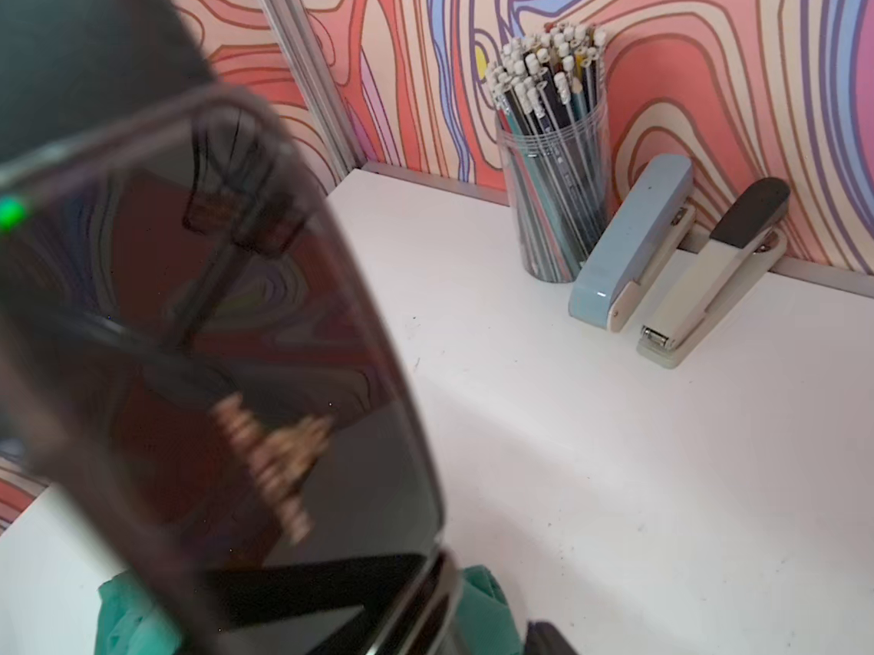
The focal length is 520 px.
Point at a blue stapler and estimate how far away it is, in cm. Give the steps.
Pixel: (650, 225)
Edges: (589, 323), (691, 161)
Size in the image = √((691 - 589)² + (323 - 161)²) = 191 px
Actual size ≈ 15.3 cm
Depth = focal length · actual size / size in the image = 520 · 15.3 / 191 = 41.7 cm
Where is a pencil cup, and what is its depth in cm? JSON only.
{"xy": [552, 161], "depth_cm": 40.7}
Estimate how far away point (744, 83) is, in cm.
38.4
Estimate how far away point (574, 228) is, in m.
0.45
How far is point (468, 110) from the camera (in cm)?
57.9
